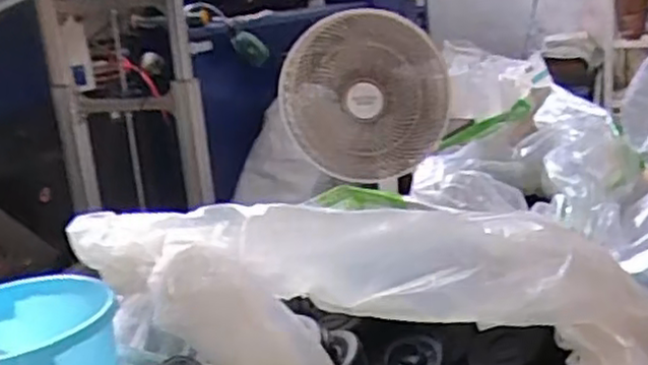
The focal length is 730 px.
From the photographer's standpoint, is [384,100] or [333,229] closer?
[333,229]

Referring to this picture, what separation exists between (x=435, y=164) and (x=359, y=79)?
432 millimetres

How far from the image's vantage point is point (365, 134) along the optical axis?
60.76 inches

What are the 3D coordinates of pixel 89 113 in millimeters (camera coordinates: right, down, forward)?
(-813, -240, 2632)

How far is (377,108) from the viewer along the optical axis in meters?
1.526

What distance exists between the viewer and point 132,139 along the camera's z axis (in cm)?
270.9

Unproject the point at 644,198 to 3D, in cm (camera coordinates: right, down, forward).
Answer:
(77.3, 3.8, 169.4)

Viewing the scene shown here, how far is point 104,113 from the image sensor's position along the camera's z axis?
2.633 metres

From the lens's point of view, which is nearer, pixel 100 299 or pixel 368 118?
pixel 100 299

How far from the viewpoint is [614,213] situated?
1.691m

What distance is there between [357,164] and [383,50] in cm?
25.8

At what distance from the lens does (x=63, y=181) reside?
2799 mm

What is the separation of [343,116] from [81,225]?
71.7cm

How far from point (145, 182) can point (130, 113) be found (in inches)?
14.85

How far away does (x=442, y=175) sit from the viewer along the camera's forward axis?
1898 millimetres

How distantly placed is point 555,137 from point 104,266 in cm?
173.0

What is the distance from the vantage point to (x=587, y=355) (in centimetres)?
85.4

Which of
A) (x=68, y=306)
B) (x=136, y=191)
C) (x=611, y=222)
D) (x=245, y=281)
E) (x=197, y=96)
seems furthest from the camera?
(x=136, y=191)

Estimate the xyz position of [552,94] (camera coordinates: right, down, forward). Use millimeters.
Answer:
(787, -306, 2461)

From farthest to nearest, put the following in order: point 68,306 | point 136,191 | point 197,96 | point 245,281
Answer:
point 136,191
point 197,96
point 68,306
point 245,281

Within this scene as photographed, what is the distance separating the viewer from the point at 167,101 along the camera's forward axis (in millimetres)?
2519

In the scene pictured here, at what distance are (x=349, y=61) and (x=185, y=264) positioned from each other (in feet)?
2.778

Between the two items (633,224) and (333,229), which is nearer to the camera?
(333,229)
